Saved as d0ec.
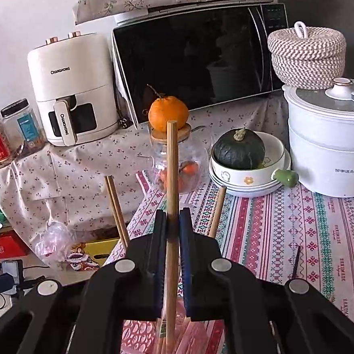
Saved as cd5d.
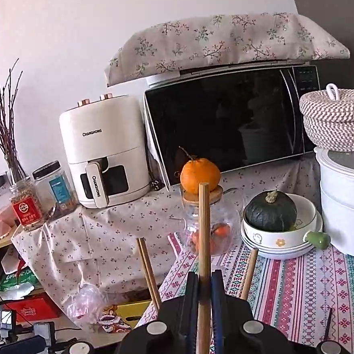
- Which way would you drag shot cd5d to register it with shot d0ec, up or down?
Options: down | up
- up
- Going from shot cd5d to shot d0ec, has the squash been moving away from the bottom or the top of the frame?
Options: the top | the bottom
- the bottom
